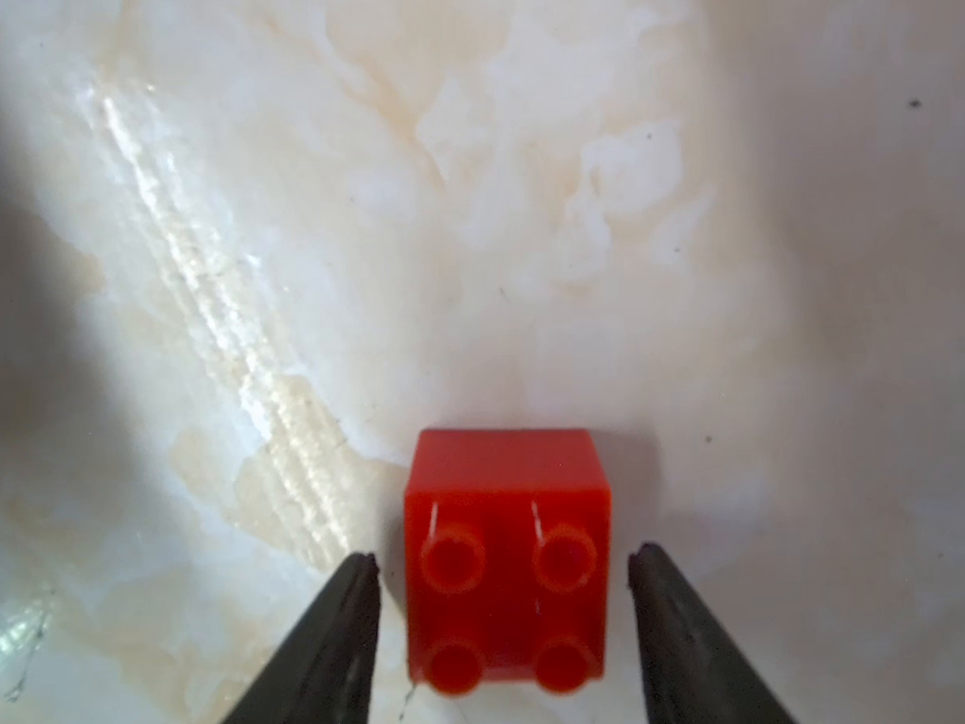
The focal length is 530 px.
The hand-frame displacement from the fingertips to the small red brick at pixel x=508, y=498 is 0mm left, 25mm up and 4mm back.
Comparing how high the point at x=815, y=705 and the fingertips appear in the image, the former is lower.
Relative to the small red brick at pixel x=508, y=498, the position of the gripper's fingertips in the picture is lower.
